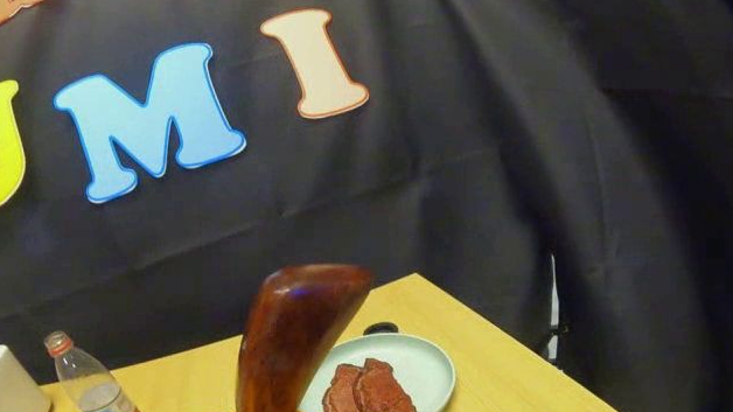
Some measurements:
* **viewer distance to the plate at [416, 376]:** 16.0 in
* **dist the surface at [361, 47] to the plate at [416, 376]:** 28.8 in
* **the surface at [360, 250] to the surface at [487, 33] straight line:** 24.2 in
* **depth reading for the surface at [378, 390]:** 15.0 in
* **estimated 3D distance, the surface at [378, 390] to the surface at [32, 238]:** 29.3 in
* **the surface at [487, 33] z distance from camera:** 27.8 in
